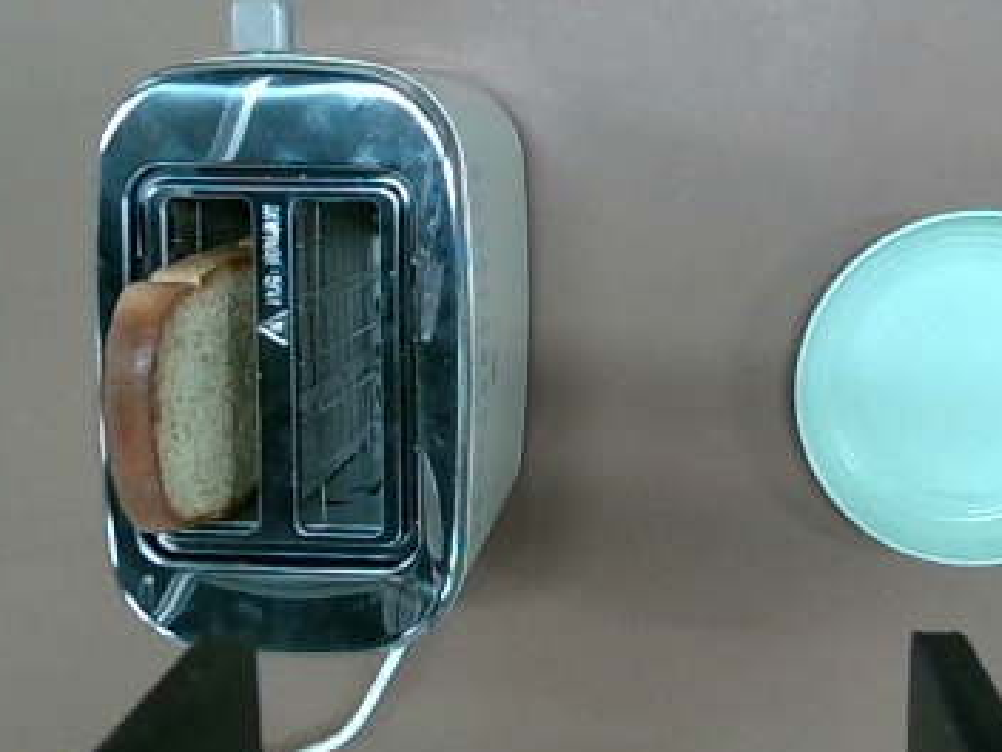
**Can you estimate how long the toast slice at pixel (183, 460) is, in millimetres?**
I'd guess 103 mm.

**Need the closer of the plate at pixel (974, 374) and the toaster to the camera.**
Going with the toaster.

